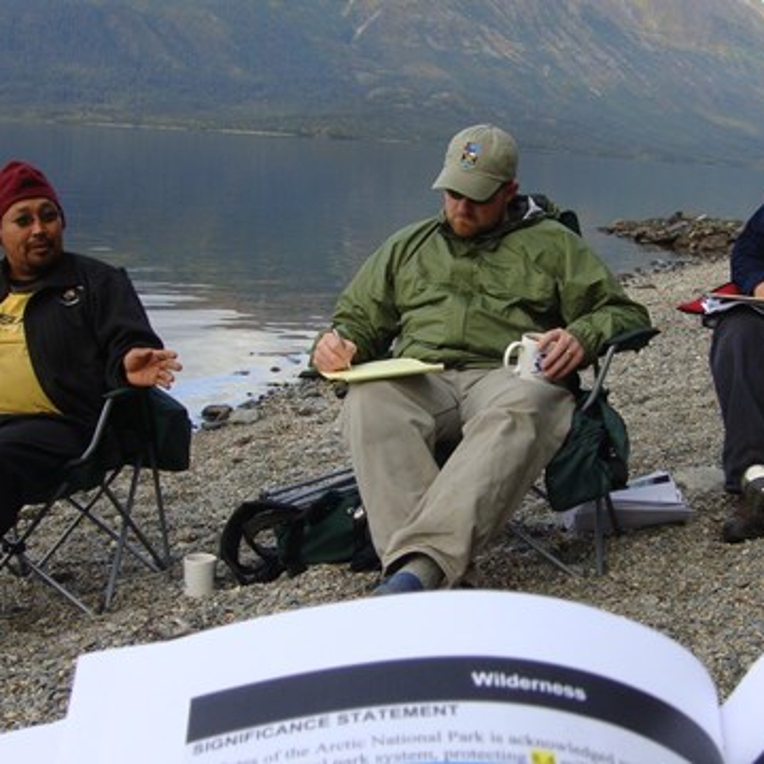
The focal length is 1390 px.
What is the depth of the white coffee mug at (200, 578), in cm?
428.5
